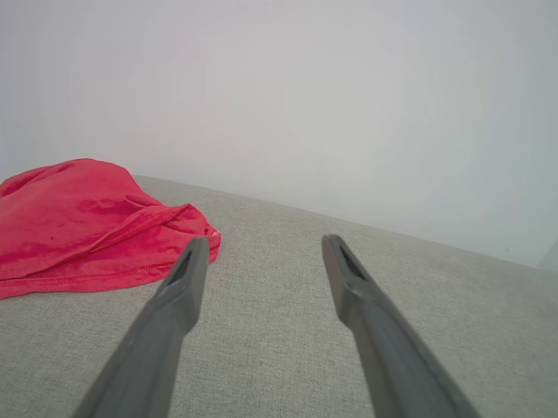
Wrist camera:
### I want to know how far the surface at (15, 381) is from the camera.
17.2 centimeters

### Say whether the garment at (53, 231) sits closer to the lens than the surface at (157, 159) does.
yes

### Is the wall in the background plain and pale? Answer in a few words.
Yes, plain and pale.

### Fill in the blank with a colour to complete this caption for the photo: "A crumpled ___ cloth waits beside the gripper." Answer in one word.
Red

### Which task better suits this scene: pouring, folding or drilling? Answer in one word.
Folding

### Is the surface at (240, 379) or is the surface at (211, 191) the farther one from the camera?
the surface at (211, 191)

